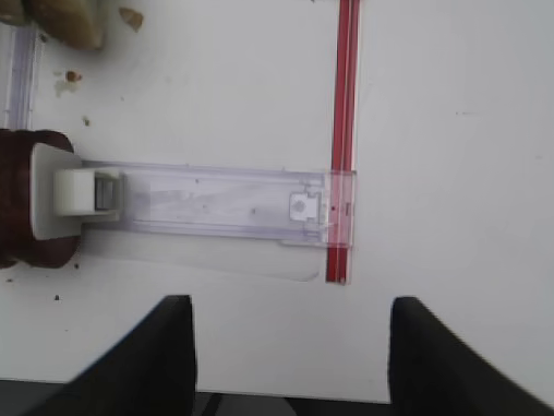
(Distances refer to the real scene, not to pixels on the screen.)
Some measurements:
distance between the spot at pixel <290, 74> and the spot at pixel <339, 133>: 39 mm
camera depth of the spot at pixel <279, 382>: 265 mm
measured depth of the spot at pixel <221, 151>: 268 mm
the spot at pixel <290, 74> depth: 268 mm
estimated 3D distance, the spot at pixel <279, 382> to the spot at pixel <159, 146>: 131 mm
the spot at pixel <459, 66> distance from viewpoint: 265 mm
